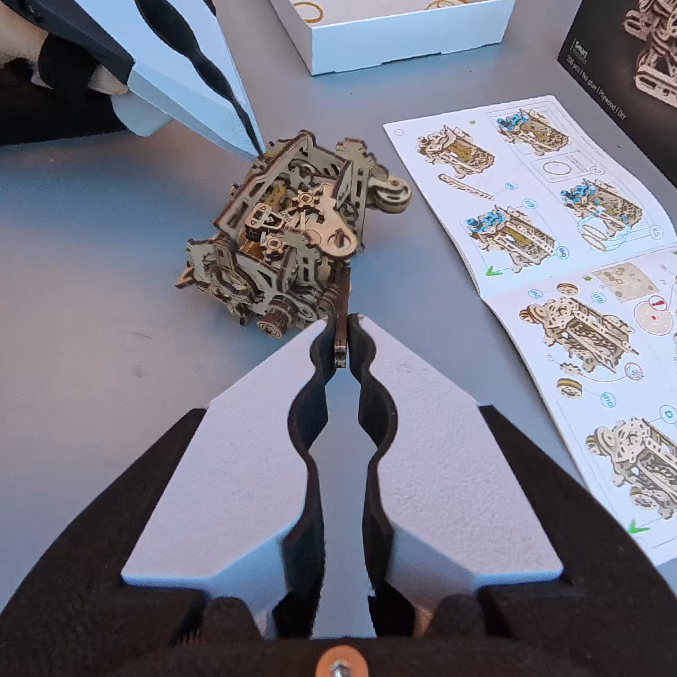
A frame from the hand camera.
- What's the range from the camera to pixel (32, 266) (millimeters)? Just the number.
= 259
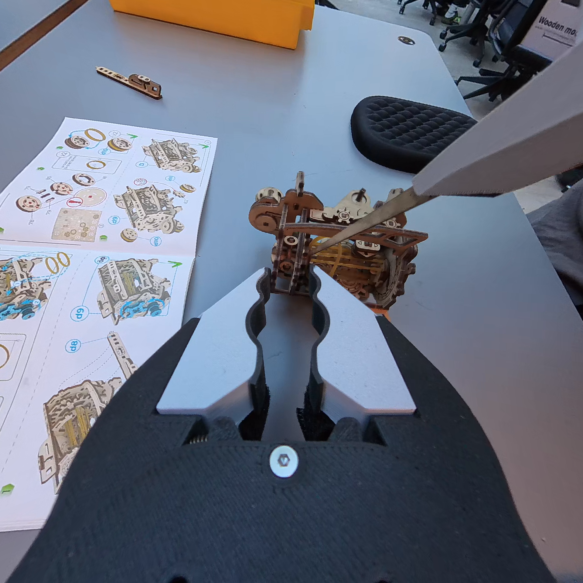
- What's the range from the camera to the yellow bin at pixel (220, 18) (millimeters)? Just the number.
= 351
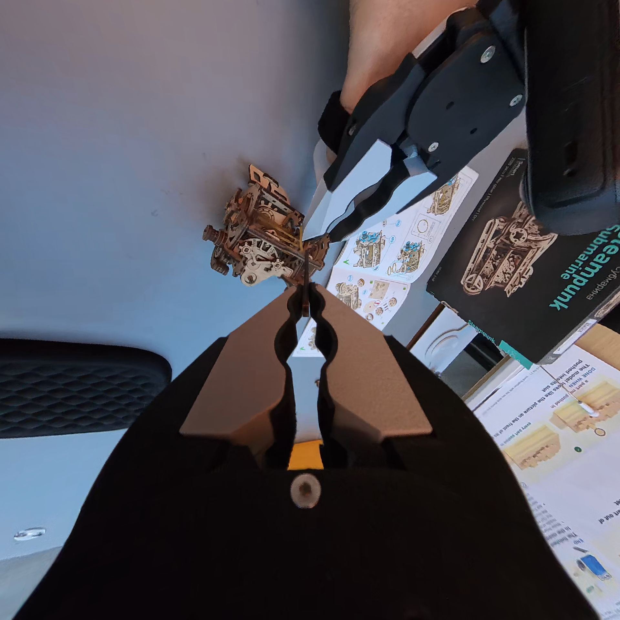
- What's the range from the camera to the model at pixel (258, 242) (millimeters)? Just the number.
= 198
